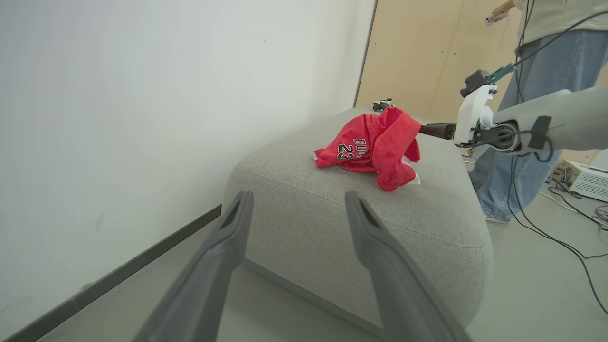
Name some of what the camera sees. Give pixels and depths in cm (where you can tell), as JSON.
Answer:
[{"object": "white wall", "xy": [142, 94], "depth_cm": 51.6}, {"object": "grey seat", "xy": [333, 208], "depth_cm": 44.0}, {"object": "person", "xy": [536, 62]}, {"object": "floor", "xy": [538, 279], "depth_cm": 75.6}, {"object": "garment", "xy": [375, 147], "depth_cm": 42.3}]

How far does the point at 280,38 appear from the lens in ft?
2.92

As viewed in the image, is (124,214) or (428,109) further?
(428,109)

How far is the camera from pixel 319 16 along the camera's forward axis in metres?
1.10

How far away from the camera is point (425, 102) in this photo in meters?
1.80

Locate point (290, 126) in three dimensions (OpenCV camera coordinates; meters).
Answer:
(-0.066, -0.197, 1.198)

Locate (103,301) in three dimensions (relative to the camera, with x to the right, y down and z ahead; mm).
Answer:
(-485, 330, 537)

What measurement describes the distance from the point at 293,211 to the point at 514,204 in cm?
101.9

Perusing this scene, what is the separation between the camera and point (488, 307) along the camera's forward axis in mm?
636

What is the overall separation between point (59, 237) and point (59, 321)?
0.670 feet

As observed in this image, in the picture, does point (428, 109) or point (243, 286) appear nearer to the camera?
point (243, 286)

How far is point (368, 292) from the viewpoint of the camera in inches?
16.97

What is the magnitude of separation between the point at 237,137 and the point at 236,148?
4.2 centimetres

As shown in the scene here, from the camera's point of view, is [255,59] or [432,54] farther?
[432,54]

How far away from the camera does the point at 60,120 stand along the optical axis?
0.40m

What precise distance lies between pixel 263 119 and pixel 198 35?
413 mm

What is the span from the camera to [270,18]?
802mm

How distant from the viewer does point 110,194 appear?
0.52 m
